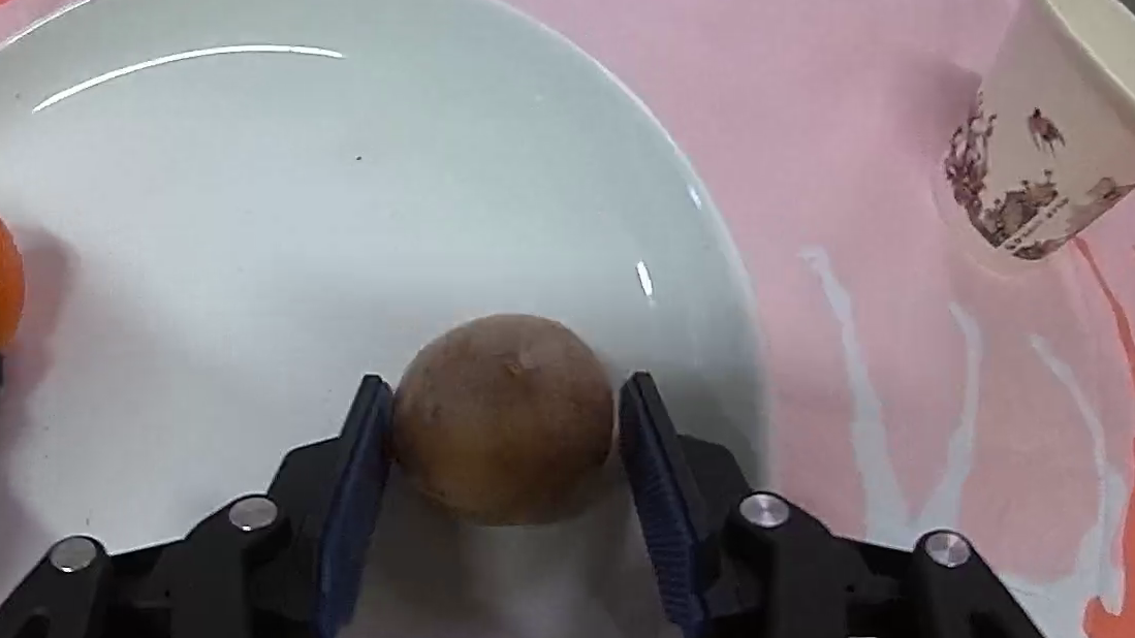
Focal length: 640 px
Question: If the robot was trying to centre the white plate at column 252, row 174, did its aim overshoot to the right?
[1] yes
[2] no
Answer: 1

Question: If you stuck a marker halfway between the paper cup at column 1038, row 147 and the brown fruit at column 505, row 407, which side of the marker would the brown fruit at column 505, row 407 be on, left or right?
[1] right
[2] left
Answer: 2

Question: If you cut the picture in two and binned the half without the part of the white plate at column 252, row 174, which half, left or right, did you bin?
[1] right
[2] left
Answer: 1

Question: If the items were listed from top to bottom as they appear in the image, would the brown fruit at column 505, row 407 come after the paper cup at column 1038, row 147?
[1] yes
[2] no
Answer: 1

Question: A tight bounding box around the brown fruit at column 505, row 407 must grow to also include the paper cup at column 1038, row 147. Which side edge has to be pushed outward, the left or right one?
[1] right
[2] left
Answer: 1

